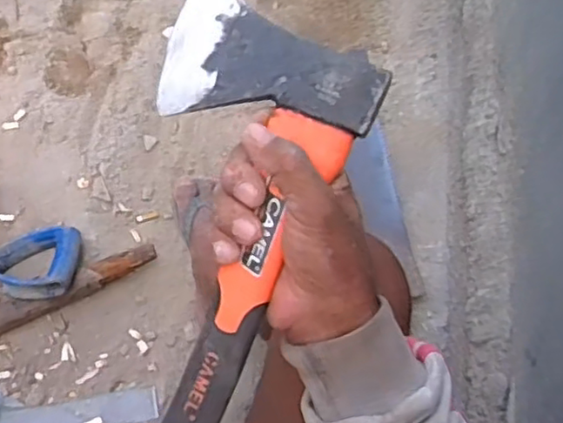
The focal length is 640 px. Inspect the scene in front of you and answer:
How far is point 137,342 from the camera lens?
0.881m

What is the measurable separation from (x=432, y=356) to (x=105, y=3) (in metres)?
0.990

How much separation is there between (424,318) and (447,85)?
1.317ft

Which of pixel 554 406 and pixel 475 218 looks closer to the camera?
pixel 554 406

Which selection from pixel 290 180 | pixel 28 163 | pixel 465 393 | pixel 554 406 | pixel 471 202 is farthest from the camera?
pixel 28 163

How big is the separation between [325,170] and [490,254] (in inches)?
19.51

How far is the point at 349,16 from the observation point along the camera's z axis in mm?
1196

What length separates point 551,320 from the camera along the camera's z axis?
0.656 meters

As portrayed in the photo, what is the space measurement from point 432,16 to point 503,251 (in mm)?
547

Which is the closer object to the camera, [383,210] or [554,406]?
[554,406]

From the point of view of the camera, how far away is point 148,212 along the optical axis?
0.964m

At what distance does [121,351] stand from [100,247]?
0.163 m

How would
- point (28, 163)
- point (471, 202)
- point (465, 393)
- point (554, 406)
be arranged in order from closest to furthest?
point (554, 406), point (465, 393), point (471, 202), point (28, 163)

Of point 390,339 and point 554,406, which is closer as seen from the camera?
point 390,339

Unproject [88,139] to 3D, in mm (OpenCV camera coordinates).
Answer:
(-310, -115, 1019)

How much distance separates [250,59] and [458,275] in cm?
63.3

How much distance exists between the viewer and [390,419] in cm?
37.6

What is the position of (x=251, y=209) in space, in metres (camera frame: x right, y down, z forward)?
(-0.017, -0.001, 0.370)

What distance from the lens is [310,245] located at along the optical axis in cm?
35.3

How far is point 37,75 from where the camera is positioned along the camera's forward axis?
1077 millimetres

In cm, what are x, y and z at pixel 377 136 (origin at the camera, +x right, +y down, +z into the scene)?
(15.2, -11.9, 104.6)

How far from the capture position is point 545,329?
66.6 cm

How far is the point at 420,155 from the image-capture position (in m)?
1.039
